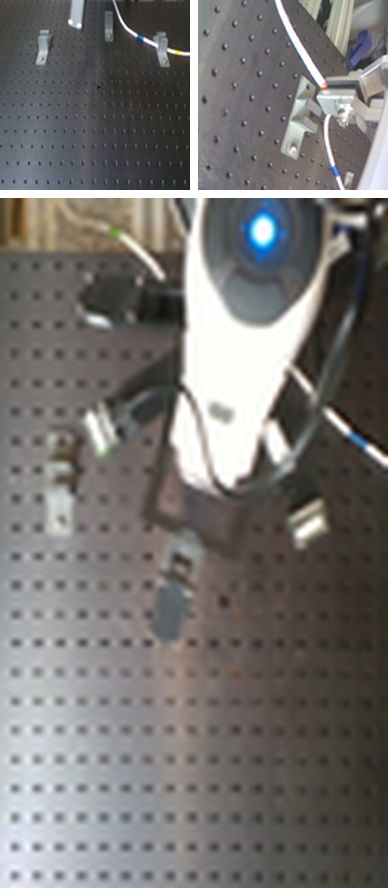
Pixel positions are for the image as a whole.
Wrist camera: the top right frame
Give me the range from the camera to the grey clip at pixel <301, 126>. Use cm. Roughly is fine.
21 cm.

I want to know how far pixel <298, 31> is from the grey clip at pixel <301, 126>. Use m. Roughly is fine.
0.10 m.

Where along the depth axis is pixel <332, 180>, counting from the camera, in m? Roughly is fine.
0.27 m.

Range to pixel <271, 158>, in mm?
195 mm.

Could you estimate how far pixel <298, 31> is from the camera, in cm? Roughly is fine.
23 cm.

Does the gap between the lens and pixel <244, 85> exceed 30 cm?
Nope.

